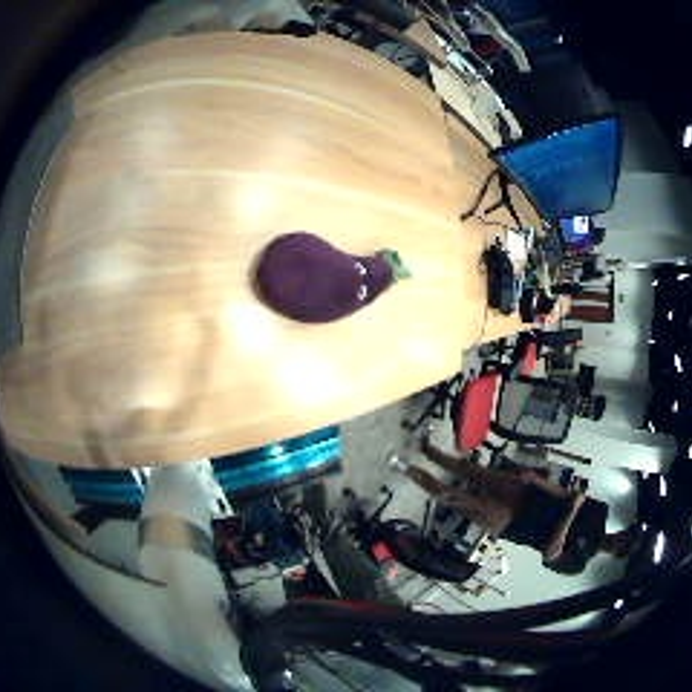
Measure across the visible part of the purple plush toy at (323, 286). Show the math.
True size ~ 7.5 cm
Edge pixels: (316, 322), (333, 246)
Size in the image = sqrt((333 - 316)**2 + (322 - 246)**2) = 78 px
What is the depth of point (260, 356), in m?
0.23
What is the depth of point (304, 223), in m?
0.25
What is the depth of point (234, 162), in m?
0.19
